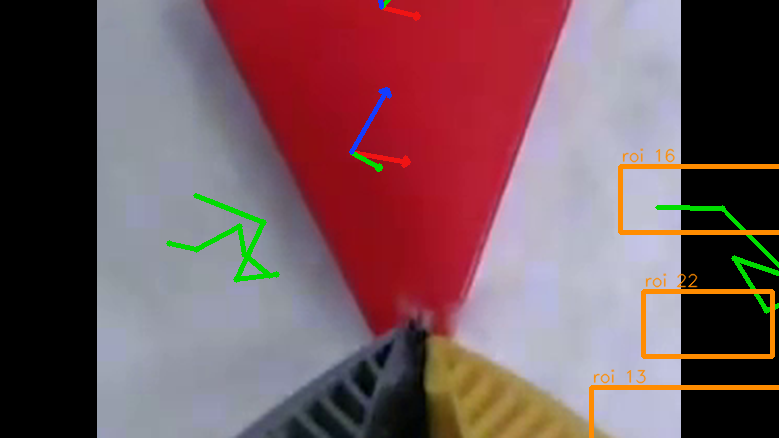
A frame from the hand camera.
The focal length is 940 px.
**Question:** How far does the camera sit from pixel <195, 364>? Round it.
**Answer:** 6 inches

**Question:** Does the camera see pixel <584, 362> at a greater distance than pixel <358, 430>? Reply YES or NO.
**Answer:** YES

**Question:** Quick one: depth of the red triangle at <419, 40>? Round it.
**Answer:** 5 inches

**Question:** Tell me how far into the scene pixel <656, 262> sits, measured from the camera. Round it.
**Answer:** 5 inches

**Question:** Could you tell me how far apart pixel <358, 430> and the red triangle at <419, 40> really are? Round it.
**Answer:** 2 inches

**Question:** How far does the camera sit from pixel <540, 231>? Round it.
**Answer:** 5 inches

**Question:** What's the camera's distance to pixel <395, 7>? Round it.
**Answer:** 5 inches

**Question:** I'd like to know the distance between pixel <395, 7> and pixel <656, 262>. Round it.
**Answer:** 2 inches

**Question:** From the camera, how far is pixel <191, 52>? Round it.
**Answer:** 5 inches

